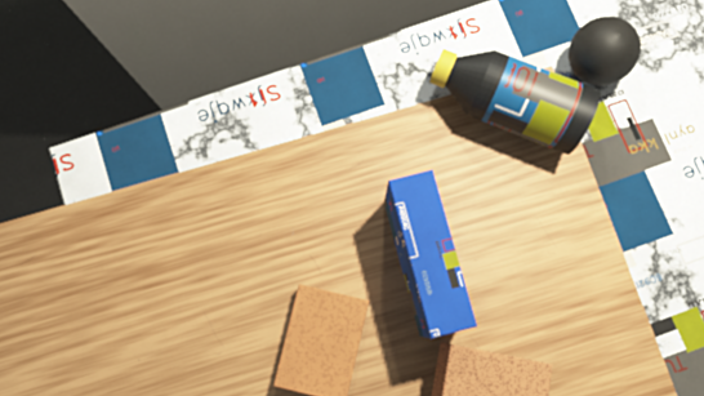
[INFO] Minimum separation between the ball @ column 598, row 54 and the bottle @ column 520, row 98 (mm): 11
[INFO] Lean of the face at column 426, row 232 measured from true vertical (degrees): 90
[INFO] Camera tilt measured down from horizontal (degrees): 78
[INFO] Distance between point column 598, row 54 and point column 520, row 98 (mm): 78
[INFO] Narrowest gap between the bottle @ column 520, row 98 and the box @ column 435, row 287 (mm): 72
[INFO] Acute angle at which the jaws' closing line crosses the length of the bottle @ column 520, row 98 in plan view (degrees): 24
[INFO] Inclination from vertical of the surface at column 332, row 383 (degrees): 90
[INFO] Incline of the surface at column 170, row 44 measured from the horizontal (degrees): 90
